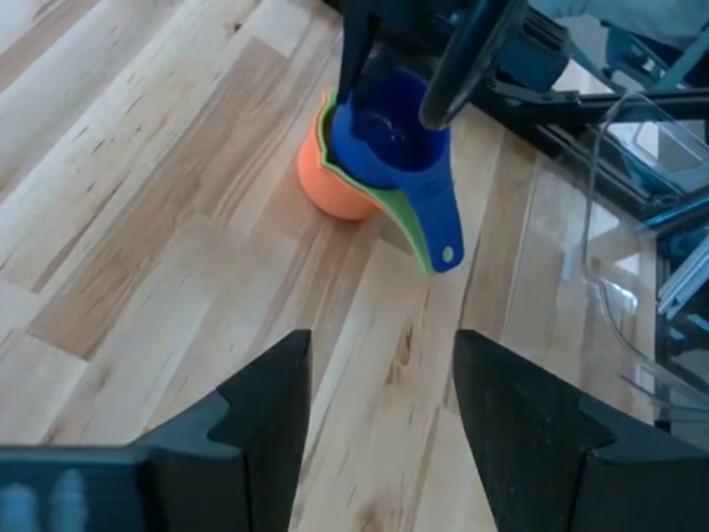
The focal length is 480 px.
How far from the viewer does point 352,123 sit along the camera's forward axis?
0.986 ft

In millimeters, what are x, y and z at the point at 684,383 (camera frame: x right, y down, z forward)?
(307, 109, 445)

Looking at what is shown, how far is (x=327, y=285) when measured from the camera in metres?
0.352

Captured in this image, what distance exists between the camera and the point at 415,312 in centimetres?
37.8

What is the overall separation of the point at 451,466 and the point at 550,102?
1.186 ft

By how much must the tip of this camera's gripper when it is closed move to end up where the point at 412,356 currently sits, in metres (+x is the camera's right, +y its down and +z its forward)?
(0.036, 0.049, 0.252)

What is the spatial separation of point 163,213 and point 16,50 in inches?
5.75

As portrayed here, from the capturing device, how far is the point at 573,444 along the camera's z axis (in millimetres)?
62

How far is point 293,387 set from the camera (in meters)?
0.080

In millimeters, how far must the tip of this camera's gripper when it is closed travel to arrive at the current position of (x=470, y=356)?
20

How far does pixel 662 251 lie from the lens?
546 mm

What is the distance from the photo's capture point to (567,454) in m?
0.063

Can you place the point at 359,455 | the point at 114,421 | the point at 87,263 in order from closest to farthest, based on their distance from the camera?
the point at 114,421
the point at 87,263
the point at 359,455

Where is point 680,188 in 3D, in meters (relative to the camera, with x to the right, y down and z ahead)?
(0.340, -0.081, 0.502)

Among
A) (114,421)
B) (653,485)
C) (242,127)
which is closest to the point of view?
(653,485)

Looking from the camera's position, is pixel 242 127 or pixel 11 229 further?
pixel 242 127

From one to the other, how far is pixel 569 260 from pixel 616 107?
153 millimetres

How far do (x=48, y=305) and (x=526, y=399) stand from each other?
0.923 feet

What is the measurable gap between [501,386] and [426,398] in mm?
285

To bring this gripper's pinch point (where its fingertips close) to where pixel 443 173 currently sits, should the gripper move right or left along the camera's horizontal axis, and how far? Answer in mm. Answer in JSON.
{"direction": "right", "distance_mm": 50}

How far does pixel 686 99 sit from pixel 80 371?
538mm

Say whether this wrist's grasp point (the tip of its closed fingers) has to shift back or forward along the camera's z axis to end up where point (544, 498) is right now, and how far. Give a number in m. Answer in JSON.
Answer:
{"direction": "back", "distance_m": 0.040}

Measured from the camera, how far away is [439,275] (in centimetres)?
40.1

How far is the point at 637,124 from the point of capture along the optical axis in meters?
0.469

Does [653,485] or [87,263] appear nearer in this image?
[653,485]

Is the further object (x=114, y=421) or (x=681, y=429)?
(x=681, y=429)

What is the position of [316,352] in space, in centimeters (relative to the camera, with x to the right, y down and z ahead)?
(-2.6, 6.0, 33.0)
